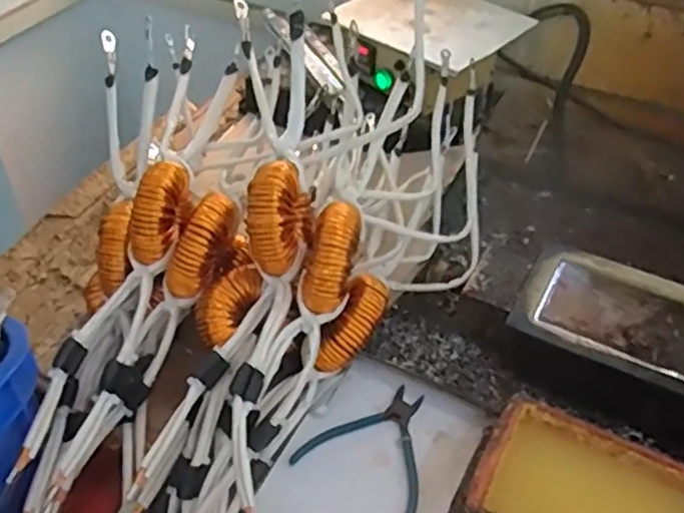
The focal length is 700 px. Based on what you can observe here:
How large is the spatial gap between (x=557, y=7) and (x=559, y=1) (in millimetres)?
12

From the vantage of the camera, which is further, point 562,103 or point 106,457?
point 562,103

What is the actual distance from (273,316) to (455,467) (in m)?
0.225

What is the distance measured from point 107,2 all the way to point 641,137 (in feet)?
3.538

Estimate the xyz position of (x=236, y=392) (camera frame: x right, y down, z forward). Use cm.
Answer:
(-9.6, 12.3, 62.9)

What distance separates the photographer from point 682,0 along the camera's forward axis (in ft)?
3.242

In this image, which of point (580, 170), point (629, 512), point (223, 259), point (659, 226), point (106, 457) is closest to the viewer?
point (629, 512)

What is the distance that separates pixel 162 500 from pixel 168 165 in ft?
1.097

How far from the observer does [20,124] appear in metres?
1.425

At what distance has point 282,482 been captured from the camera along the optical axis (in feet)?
2.156

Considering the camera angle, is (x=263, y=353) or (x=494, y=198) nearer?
(x=263, y=353)

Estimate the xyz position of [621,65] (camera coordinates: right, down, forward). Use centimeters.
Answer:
(42.6, -29.1, 108.3)

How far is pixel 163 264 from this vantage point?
2.335 feet

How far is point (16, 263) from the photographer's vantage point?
88.6cm

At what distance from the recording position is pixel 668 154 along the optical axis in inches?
41.51

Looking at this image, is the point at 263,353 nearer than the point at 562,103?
Yes

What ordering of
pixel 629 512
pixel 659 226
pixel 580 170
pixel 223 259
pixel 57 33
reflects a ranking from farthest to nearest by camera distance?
pixel 57 33, pixel 580 170, pixel 659 226, pixel 223 259, pixel 629 512

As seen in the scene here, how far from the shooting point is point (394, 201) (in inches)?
29.94

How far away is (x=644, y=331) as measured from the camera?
695mm

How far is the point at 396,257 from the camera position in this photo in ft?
2.498

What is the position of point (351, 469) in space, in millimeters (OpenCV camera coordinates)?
(8, 204, 669)

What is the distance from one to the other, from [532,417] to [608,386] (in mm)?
103

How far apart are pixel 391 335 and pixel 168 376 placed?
255 mm
